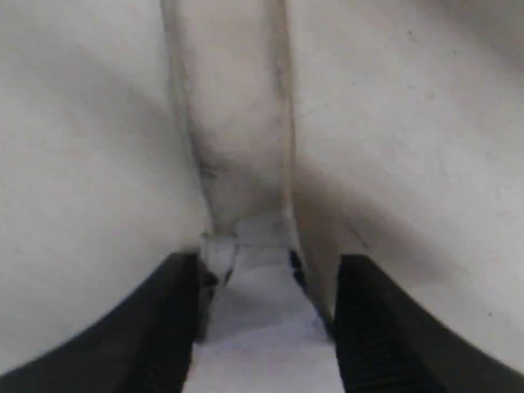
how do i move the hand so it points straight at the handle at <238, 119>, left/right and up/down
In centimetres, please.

left by 0.7, up by 4.4

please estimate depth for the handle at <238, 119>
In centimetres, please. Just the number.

10.5

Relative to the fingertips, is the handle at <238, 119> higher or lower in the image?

higher

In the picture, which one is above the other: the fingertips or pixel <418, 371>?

the fingertips

